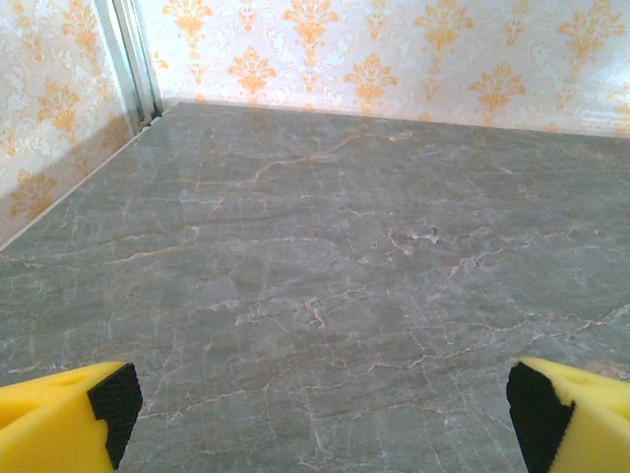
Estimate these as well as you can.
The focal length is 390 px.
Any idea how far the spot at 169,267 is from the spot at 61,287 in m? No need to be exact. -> Around 0.07 metres.
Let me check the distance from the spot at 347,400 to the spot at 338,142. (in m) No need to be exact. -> About 0.28 metres apart.
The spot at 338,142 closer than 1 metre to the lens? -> Yes.
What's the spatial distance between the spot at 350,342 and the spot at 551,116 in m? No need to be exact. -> 0.39 metres
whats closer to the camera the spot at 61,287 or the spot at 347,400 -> The spot at 347,400 is the nearer one.
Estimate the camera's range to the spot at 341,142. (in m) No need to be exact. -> 0.40 metres or so.
